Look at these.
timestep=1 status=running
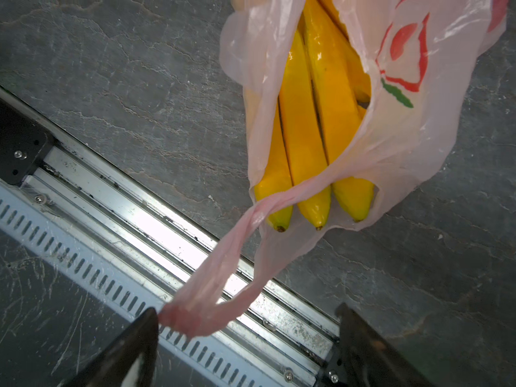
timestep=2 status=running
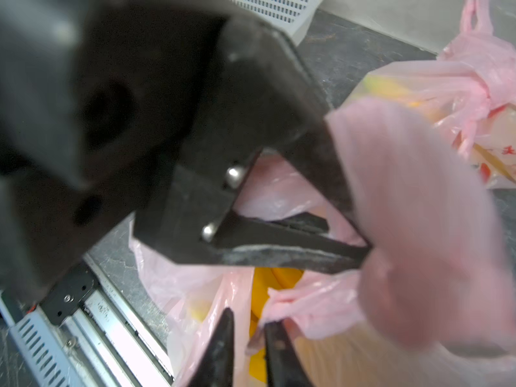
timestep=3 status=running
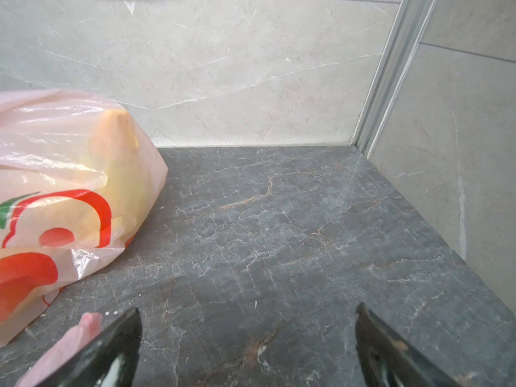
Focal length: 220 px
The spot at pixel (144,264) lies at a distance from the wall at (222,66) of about 31.5 cm.
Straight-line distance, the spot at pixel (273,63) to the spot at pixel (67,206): 36.0 cm.
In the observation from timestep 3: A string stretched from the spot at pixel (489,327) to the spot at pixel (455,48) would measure 34.9 cm.
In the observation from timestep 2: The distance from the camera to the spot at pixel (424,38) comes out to 48.0 cm.
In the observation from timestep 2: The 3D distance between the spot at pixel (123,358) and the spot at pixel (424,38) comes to 77.3 cm.
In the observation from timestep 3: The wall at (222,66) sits 37.2 cm from the camera.
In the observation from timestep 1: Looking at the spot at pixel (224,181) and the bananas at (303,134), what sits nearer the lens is the bananas at (303,134).
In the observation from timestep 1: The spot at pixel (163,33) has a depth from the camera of 27.8 cm.
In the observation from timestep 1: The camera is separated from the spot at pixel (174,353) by 25.2 cm.
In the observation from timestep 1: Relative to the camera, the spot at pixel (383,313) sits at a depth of 26.9 cm.
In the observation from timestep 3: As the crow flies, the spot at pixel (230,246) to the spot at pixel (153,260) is 8.4 cm.
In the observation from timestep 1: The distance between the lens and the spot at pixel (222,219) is 26.6 cm.
